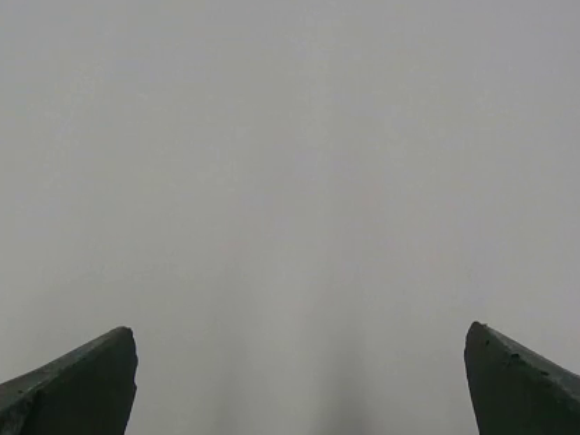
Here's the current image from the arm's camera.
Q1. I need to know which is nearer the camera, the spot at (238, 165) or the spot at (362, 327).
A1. The spot at (362, 327) is closer.

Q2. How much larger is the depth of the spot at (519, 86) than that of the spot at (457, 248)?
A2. The spot at (519, 86) is 7.6 cm farther back.

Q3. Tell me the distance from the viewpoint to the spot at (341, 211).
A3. I'd estimate 28.7 cm.

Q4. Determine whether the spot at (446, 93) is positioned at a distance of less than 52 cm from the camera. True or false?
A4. True

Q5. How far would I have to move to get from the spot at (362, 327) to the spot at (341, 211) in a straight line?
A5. Just about 6.6 cm.

